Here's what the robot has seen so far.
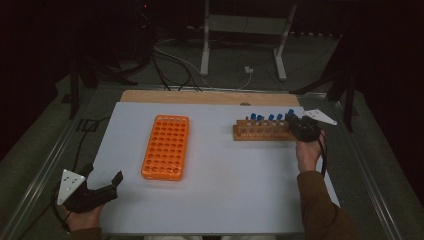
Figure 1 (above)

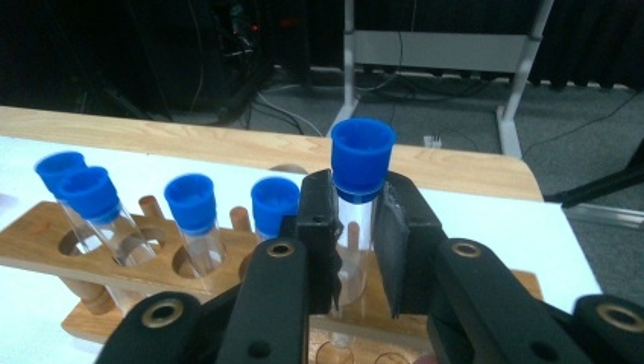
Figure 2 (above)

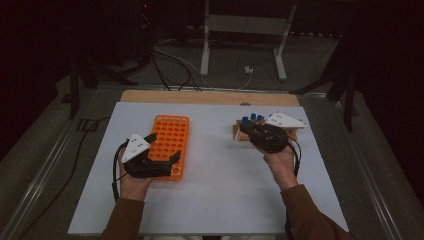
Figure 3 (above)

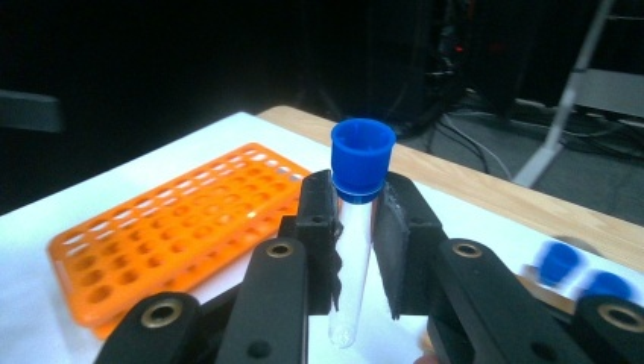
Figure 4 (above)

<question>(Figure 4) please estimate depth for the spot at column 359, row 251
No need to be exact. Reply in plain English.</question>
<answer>The distance from the camera to the spot at column 359, row 251 is 87 millimetres.</answer>
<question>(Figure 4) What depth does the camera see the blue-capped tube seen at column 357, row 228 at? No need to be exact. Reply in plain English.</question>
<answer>The distance from the camera to the blue-capped tube seen at column 357, row 228 is 81 millimetres.</answer>
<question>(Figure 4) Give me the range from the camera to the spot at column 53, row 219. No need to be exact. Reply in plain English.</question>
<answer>Relative to the camera, the spot at column 53, row 219 sits at a depth of 412 millimetres.</answer>
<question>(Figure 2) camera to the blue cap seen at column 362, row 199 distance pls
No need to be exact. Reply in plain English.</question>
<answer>The z-distance from the camera to the blue cap seen at column 362, row 199 is 75 millimetres.</answer>
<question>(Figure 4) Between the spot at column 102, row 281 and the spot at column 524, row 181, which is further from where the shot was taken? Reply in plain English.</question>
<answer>In terms of distance to the camera, between the spot at column 524, row 181 and the spot at column 102, row 281 the larger belongs to the spot at column 524, row 181.</answer>
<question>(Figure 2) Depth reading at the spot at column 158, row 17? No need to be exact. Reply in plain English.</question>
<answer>Seen from the camera, the spot at column 158, row 17 lies at a depth of 1248 millimetres.</answer>
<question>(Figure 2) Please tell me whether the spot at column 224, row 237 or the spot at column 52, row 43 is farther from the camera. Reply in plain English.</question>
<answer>Out of the spot at column 224, row 237 and the spot at column 52, row 43, the one further from the camera is the spot at column 52, row 43.</answer>
